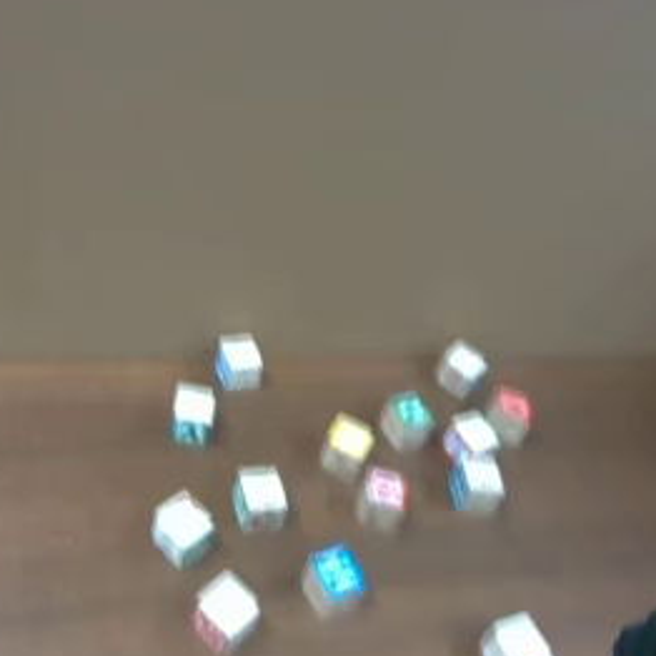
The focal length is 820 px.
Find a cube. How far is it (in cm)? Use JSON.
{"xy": [229, 607], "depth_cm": 52.3}
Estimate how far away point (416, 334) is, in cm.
75.6
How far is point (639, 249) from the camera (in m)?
0.726
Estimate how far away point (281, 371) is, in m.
0.727
